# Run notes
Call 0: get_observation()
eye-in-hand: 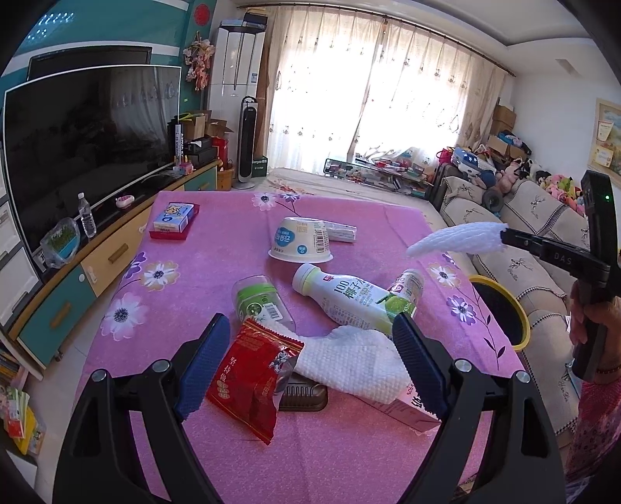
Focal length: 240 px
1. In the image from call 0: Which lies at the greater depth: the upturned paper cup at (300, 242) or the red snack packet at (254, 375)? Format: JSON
{"value": "upturned paper cup"}
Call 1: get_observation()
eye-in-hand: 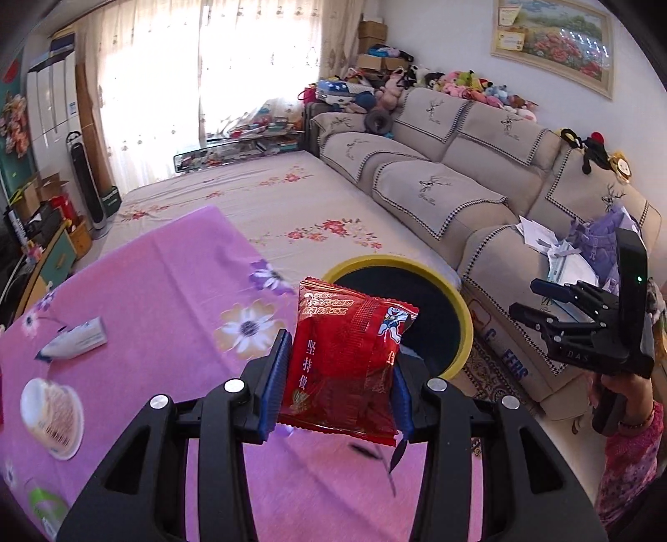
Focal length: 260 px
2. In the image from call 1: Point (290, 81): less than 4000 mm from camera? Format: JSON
{"value": true}
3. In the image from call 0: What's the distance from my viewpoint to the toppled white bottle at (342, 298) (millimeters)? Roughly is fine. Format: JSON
{"value_mm": 255}
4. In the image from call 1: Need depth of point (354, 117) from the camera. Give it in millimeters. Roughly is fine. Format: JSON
{"value_mm": 1853}
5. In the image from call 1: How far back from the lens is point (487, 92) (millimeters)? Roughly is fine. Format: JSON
{"value_mm": 1211}
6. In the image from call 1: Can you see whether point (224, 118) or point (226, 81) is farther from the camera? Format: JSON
{"value": "point (224, 118)"}
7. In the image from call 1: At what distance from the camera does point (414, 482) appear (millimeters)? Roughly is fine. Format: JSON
{"value_mm": 148}
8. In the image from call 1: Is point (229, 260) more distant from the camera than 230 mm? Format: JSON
{"value": true}
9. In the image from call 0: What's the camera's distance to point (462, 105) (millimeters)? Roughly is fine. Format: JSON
{"value_mm": 2000}
